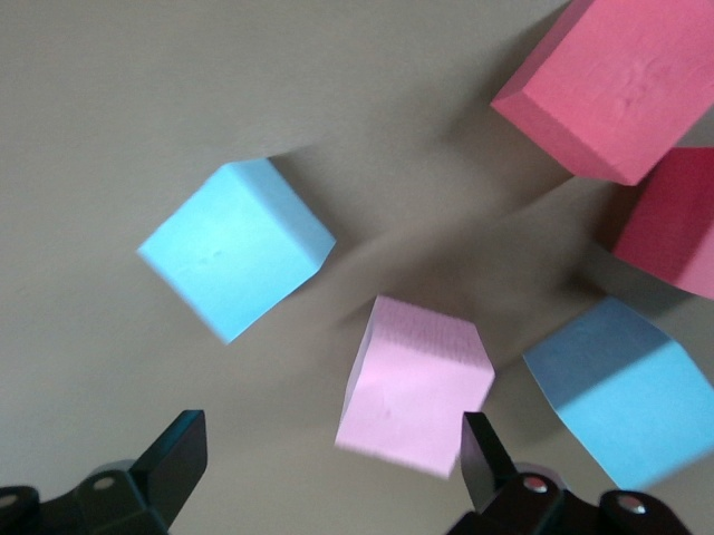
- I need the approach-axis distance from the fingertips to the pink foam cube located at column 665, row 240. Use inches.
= 1.6
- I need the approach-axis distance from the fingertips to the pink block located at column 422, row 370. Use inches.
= 1.5
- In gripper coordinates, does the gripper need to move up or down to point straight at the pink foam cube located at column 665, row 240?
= up
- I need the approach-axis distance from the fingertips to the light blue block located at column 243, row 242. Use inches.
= 1.3
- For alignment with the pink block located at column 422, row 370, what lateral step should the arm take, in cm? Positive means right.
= 3.9
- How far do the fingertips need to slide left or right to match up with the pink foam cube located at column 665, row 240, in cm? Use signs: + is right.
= 15.1
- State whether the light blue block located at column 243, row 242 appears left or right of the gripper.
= left
